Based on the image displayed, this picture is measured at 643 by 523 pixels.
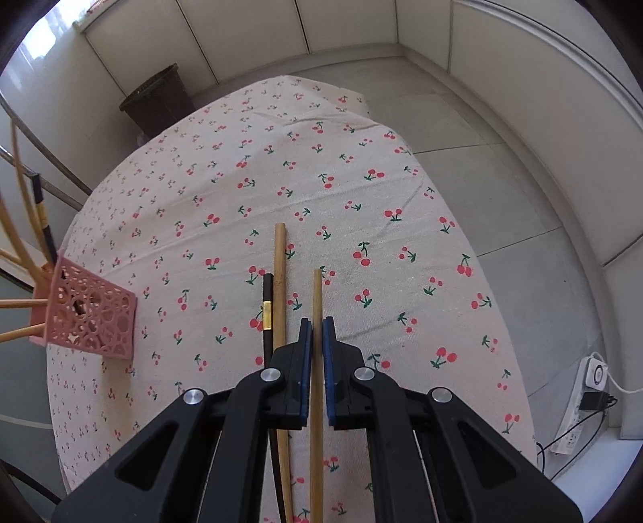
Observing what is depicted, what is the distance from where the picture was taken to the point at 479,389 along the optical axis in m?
0.121

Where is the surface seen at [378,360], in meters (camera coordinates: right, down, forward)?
(0.038, 0.059, 0.144)

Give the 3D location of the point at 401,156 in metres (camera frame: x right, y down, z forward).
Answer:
(0.079, -0.103, 0.208)

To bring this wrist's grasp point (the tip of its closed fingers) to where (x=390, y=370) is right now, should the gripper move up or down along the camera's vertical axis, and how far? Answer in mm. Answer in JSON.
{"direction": "down", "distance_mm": 28}

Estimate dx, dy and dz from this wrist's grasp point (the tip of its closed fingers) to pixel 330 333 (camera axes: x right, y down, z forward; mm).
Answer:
(5, -7, -24)

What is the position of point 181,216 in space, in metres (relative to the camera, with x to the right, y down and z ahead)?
(-0.141, -0.051, 0.226)

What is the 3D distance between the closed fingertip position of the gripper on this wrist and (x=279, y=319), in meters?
0.042

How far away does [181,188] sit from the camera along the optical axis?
0.779ft

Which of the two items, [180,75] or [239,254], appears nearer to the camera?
[239,254]

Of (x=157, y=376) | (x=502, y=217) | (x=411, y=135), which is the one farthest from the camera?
(x=411, y=135)

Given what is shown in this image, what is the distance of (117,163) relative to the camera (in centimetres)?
63.9

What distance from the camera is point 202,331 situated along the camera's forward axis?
17.4 cm

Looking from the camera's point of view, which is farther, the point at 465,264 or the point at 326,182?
the point at 326,182

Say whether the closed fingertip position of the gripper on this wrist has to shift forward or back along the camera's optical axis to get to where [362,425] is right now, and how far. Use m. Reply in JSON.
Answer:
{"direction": "back", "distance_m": 0.066}

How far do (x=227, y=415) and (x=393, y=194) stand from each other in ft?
0.616

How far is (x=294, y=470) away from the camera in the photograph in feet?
0.400

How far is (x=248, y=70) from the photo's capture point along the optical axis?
2.547ft

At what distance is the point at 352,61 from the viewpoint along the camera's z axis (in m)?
0.830

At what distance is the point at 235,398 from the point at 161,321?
16.8 centimetres

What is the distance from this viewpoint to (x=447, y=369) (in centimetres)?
13.2

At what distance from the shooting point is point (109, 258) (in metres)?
0.236

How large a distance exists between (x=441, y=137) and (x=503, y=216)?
0.911ft

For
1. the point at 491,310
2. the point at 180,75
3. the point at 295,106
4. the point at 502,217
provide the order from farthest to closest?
the point at 180,75
the point at 502,217
the point at 295,106
the point at 491,310

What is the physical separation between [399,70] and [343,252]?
1032mm

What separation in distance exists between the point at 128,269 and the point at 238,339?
0.173 metres

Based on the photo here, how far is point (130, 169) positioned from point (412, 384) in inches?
18.46

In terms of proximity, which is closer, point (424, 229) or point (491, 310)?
point (491, 310)
